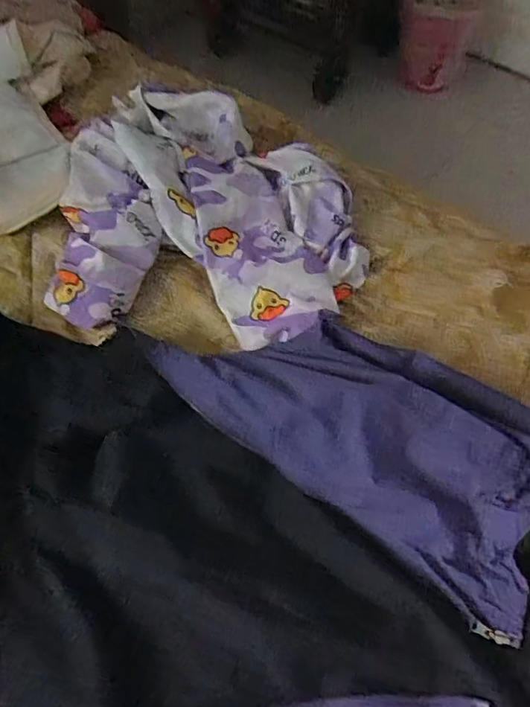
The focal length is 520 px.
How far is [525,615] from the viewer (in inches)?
19.36

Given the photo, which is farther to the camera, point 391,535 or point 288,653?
point 391,535

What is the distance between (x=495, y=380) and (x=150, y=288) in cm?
45.1

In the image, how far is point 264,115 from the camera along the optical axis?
2.940 feet

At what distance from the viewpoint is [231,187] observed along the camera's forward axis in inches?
28.50

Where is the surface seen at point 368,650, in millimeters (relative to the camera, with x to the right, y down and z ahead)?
(93, 268, 474)

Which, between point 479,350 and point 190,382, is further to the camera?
point 479,350

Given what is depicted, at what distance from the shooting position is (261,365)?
56.5 centimetres

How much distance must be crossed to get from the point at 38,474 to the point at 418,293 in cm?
50.7

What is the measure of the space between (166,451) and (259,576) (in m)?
0.16

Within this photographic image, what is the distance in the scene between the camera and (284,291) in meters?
0.66

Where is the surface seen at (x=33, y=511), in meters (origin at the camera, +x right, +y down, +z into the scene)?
(-0.238, 0.163, 0.541)

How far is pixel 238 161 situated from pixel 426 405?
18.04 inches

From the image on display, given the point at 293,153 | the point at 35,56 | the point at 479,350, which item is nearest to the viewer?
the point at 479,350

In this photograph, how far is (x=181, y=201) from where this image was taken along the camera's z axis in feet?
2.28

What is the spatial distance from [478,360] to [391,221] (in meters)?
0.24

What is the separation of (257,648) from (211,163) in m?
0.61

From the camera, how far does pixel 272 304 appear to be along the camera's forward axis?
0.66 metres

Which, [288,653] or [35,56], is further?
[35,56]

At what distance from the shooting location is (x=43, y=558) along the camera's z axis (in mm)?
519

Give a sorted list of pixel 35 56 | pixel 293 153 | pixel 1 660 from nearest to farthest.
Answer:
pixel 1 660, pixel 293 153, pixel 35 56

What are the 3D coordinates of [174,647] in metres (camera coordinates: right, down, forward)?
(-0.080, 0.261, 0.466)

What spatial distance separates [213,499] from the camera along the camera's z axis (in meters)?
0.54
